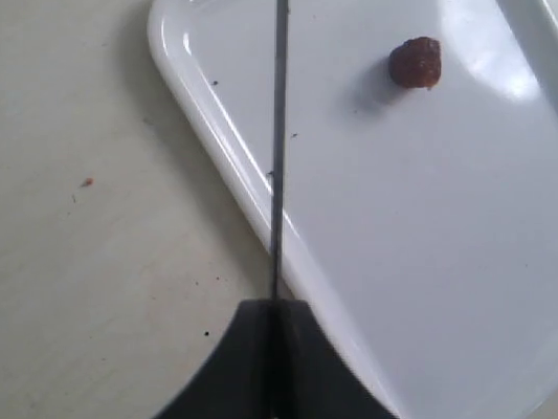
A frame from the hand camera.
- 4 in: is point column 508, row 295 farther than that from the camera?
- yep
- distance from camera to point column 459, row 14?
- 0.265 m
